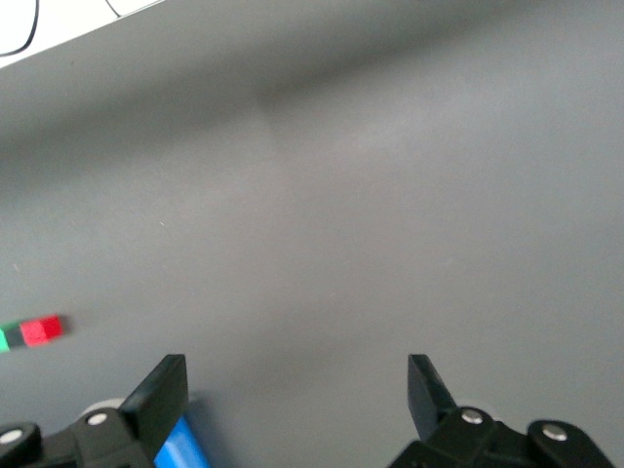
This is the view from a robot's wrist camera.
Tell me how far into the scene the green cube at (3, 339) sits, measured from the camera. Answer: 61.0 cm
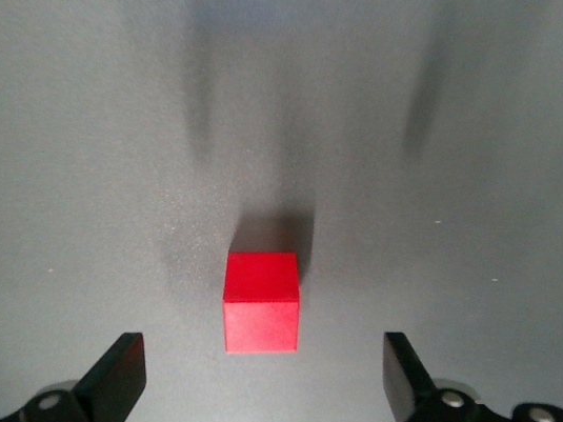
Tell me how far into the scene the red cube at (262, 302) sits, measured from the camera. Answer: 17.7 cm
